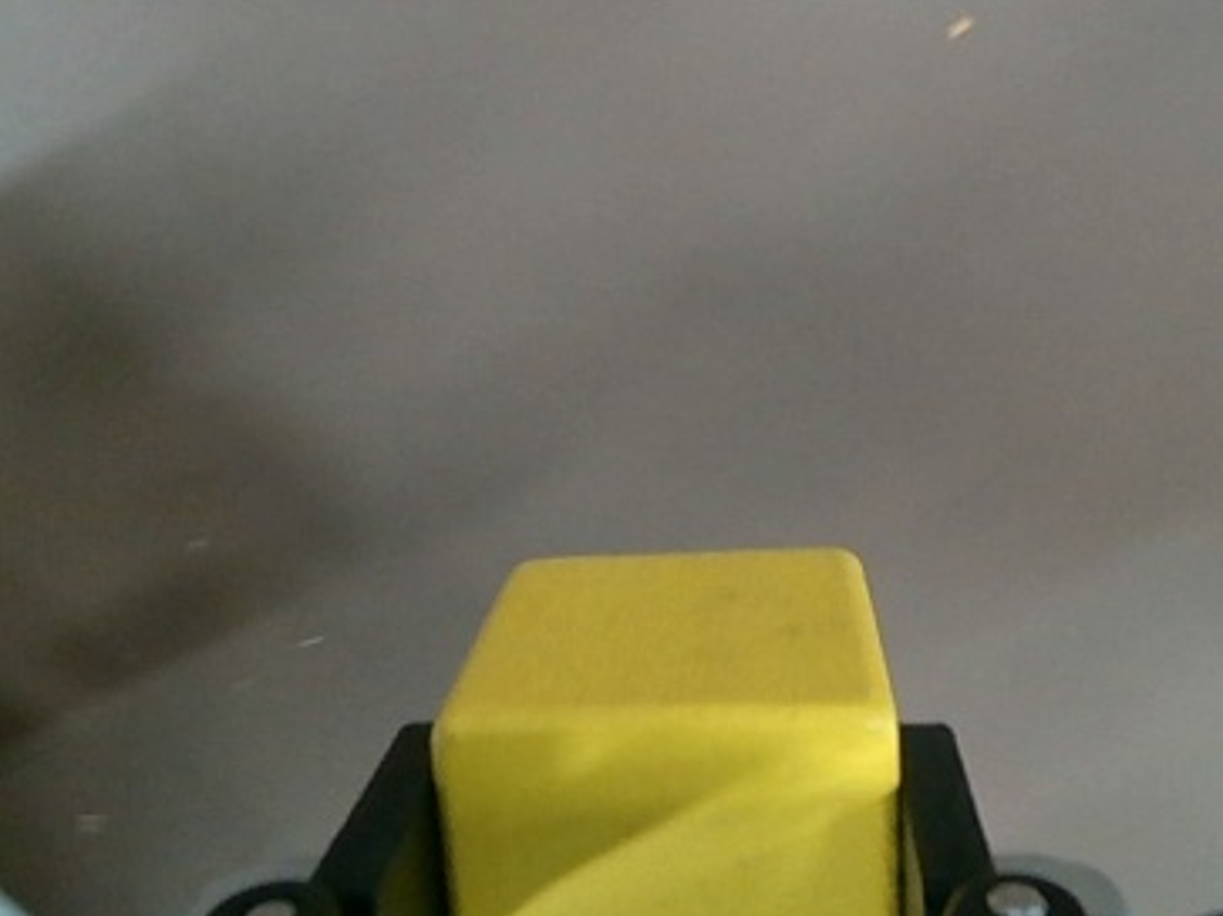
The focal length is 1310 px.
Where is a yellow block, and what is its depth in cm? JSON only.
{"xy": [668, 725], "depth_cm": 12.9}
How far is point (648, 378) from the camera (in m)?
0.444
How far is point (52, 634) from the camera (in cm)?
45.8
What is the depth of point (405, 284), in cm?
42.0
